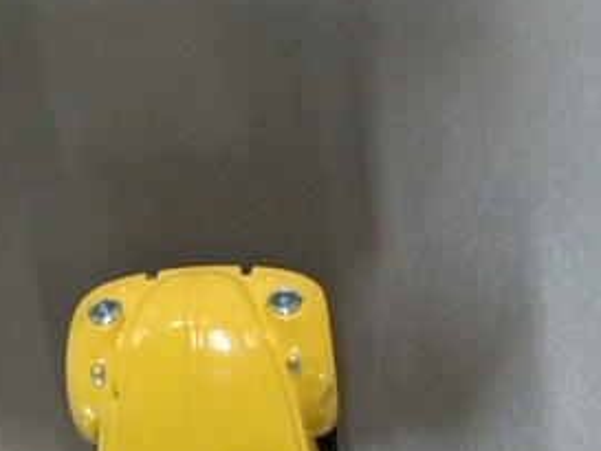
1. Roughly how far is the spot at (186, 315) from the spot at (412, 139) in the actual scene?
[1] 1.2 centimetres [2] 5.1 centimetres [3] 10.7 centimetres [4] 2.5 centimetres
[2] 5.1 centimetres
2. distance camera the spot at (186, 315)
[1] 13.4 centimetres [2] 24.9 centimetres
[1] 13.4 centimetres
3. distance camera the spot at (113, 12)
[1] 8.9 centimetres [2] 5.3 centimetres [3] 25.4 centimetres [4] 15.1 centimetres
[4] 15.1 centimetres
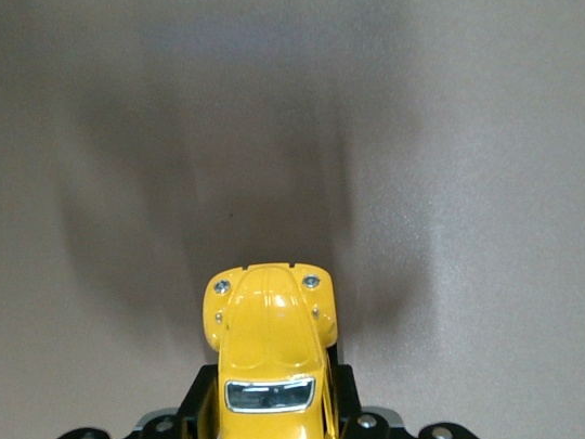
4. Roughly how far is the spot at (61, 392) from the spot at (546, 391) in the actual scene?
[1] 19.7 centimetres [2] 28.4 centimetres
[1] 19.7 centimetres
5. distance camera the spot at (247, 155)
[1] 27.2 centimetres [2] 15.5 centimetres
[2] 15.5 centimetres
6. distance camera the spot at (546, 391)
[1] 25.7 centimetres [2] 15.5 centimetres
[2] 15.5 centimetres
